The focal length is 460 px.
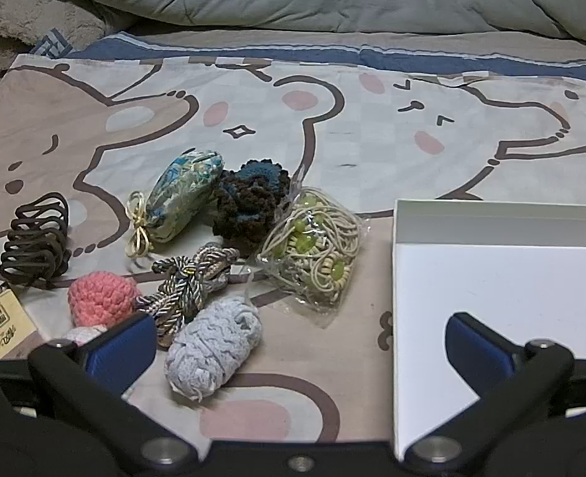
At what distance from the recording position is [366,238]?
1.379 feet

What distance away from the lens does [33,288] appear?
1.269ft

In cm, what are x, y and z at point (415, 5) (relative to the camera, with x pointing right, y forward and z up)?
(21.7, 72.4, 40.8)

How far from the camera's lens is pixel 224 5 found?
73.2 centimetres

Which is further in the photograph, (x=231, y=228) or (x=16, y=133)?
(x=16, y=133)

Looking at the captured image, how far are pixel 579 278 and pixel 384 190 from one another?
0.214m

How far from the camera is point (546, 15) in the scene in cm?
71.2

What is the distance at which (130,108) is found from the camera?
572mm

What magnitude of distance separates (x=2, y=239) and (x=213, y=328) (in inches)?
11.14

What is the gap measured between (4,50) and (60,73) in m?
0.210

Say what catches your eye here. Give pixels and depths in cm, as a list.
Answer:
- white box (544, 300): 35.5 cm

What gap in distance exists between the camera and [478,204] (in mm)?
376

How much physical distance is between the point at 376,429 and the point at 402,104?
41.1 centimetres

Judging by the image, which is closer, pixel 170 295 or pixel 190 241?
pixel 170 295

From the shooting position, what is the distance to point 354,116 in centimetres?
54.6

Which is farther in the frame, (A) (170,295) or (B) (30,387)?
(A) (170,295)

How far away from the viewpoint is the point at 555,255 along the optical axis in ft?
1.269

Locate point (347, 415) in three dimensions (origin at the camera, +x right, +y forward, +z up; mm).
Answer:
(37, 307, -124)
